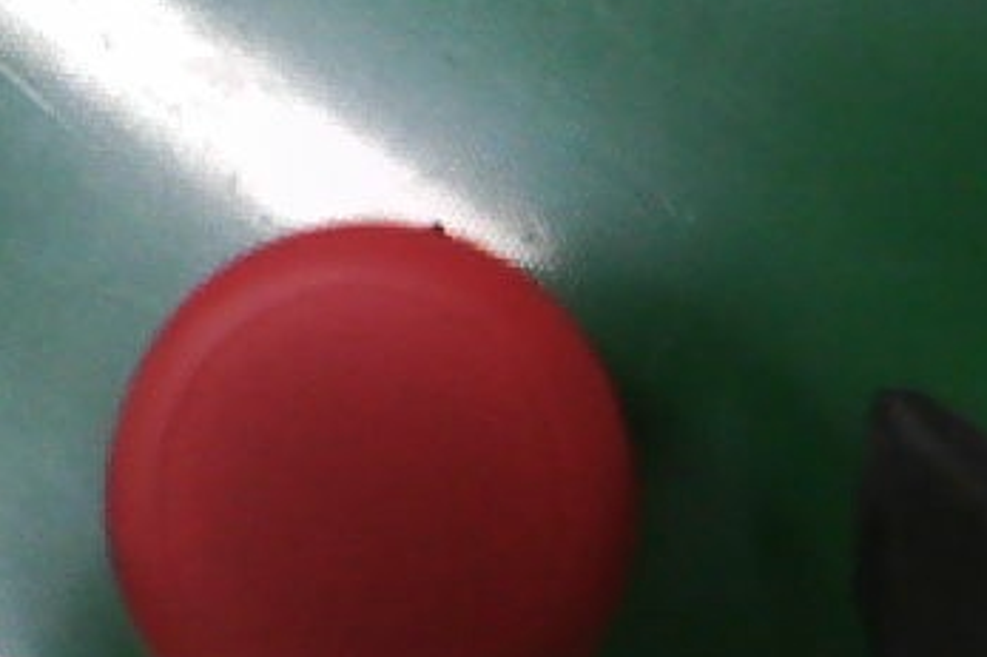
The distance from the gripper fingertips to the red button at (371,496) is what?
0.7cm
